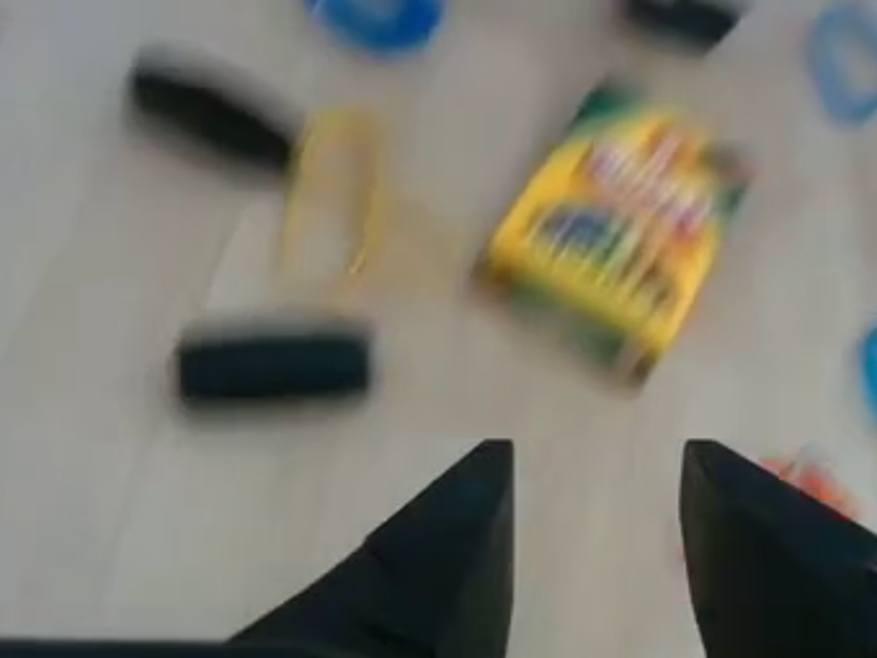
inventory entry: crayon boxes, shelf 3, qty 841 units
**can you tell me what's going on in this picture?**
it's a blurry view past two dark gripper fingers of a pale surface with a crayon box, some black objects, a yellow loop and a few blue things scattered on it.

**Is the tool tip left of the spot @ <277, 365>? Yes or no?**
no

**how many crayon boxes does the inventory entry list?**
841 units

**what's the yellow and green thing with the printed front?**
it looks like a box of crayons.

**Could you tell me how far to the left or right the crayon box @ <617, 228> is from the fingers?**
right by 2.5cm

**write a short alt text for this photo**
a gripper's dark fingers over a pale surface scattered with small colorful items, out of focus.

